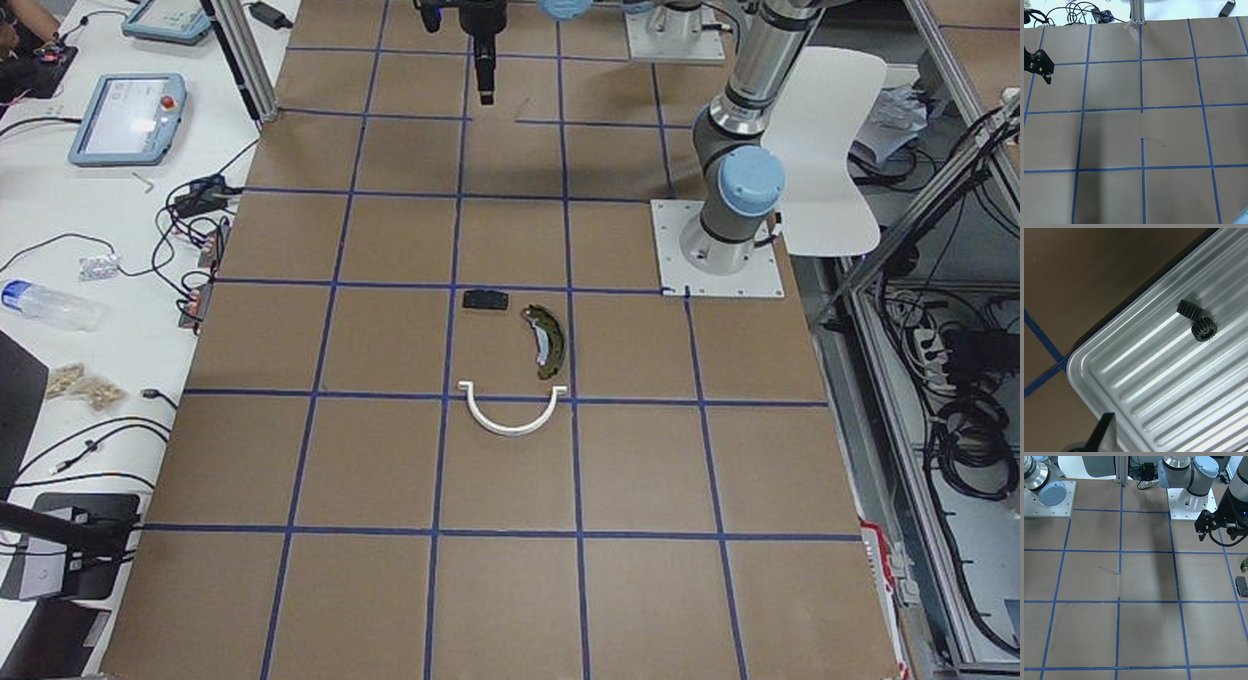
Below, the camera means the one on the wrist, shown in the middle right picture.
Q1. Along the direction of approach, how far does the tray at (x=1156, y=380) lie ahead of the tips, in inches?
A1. Roughly 2.8in.

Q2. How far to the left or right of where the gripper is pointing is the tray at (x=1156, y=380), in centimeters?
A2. About 2.2cm to the left.

